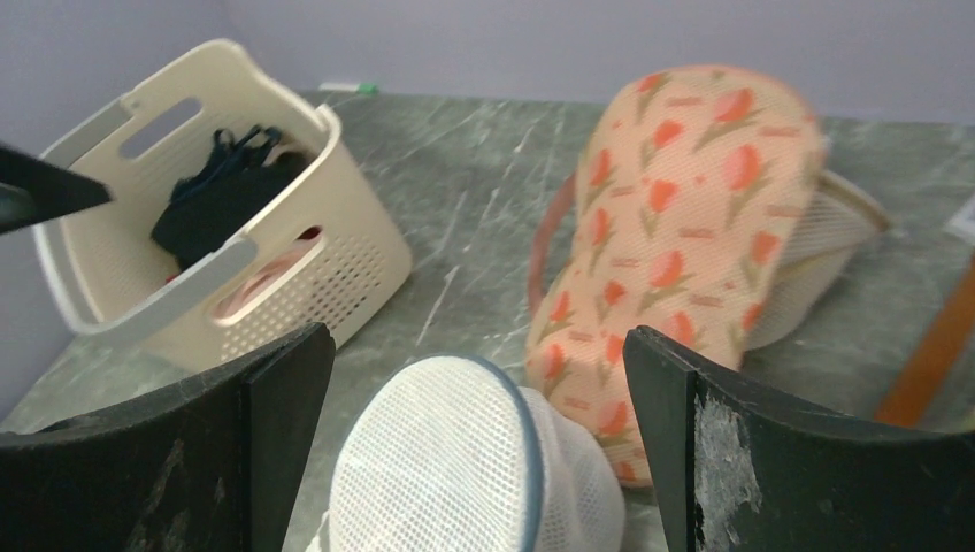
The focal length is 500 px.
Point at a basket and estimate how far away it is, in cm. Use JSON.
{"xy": [106, 265], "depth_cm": 50.1}
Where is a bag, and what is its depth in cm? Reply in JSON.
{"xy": [692, 186], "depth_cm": 34.1}
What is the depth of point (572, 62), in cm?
61.1
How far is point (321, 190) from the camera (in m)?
0.41
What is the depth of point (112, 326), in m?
0.36
